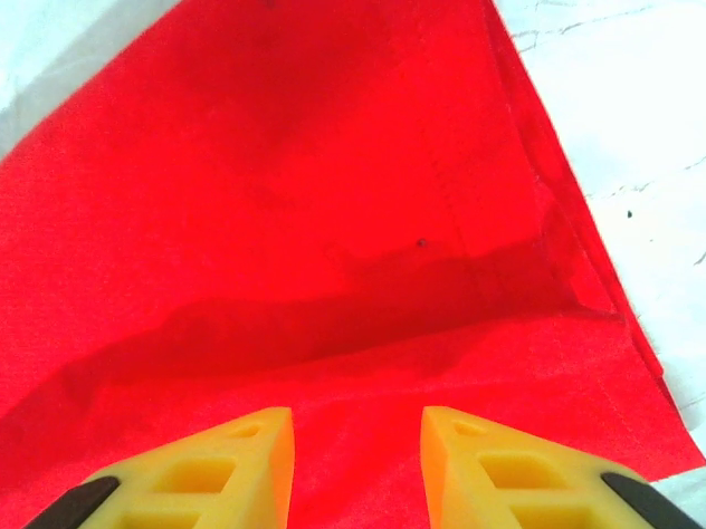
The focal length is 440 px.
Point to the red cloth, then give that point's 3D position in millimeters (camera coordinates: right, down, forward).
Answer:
(276, 198), at (-21, -18, 120)

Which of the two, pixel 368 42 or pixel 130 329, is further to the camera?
pixel 130 329

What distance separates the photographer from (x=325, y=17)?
0.100 m

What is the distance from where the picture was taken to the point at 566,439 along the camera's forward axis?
0.153m

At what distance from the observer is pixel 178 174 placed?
11.7 cm

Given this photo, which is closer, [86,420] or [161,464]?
[161,464]

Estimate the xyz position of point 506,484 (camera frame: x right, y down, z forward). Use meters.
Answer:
(0.025, 0.037, 0.072)

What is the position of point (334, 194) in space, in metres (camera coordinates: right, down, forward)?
(-0.005, -0.019, 0.120)

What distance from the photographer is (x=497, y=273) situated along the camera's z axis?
131 mm

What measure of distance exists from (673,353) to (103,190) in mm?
183

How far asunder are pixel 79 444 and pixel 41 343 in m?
0.038

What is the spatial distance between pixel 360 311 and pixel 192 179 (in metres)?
0.062

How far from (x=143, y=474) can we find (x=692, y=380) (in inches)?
6.73

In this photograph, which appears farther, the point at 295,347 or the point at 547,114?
the point at 295,347

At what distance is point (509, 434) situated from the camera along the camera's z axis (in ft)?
0.249

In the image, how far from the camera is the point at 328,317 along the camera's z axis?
0.446ft

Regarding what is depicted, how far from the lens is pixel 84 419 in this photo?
14.5cm

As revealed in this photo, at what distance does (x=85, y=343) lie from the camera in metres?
0.137
